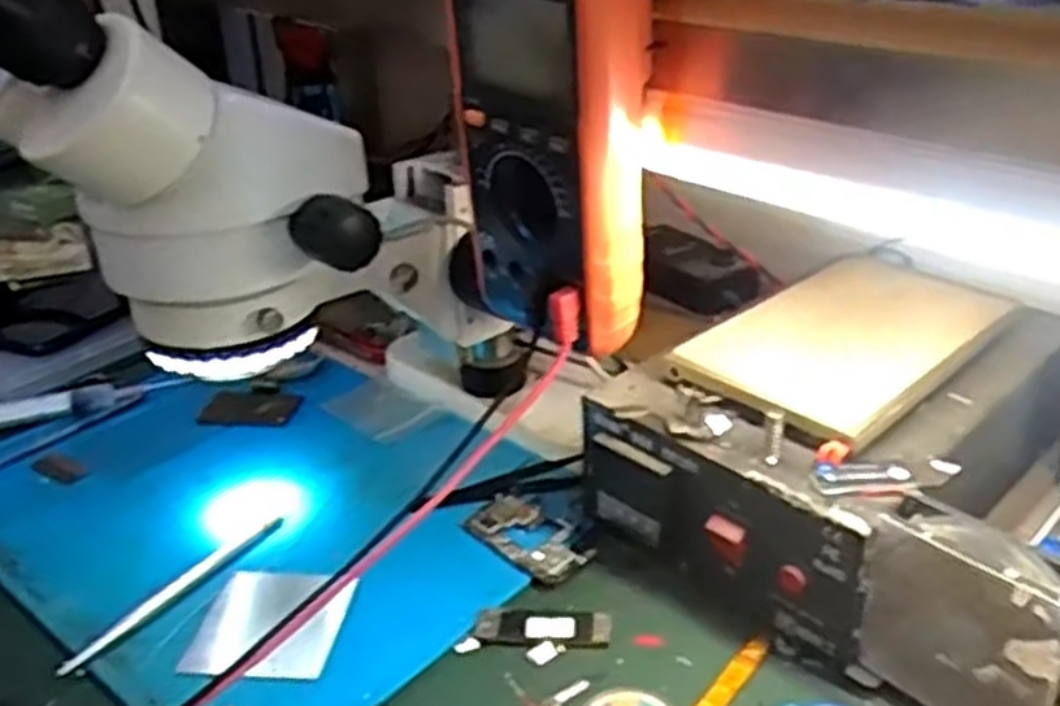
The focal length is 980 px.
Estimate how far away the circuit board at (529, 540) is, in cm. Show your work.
Opposite edges: (487, 503), (576, 571)
Real size across the line of sight: about 6.1 cm
Apparent size = sqrt((576 - 487)^2 + (571 - 503)^2) = 112 px
Depth = focal length * real size / apparent size = 980 * 6.1 / 112 = 53.4 cm
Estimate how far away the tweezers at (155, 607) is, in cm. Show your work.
Opposite edges: (56, 675), (277, 517)
Real size across the line of sight: about 13.8 cm
Apparent size = sqrt((277 - 56)^2 + (675 - 517)^2) = 272 px
Depth = focal length * real size / apparent size = 980 * 13.8 / 272 = 49.7 cm
